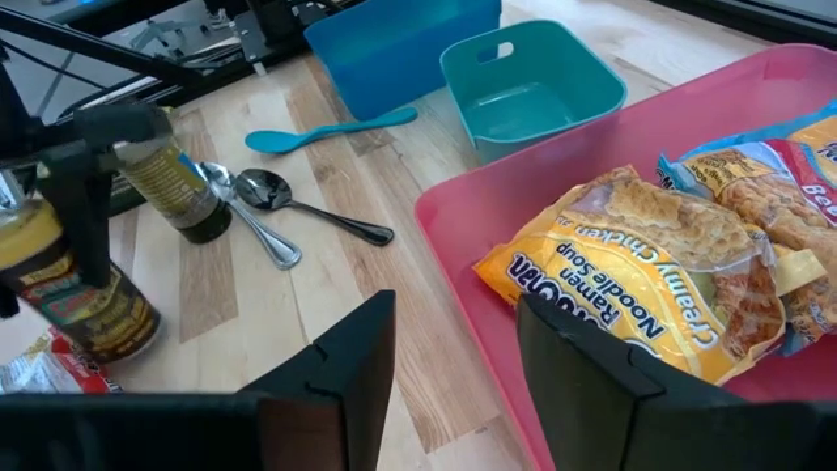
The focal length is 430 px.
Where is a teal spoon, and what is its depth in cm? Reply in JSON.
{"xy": [266, 141], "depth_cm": 43.9}
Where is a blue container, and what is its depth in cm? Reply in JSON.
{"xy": [532, 90], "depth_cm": 39.2}
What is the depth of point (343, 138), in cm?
42.7
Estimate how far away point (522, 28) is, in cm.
36.7
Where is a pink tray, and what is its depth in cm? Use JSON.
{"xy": [768, 89], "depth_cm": 26.7}
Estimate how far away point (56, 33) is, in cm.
48.3
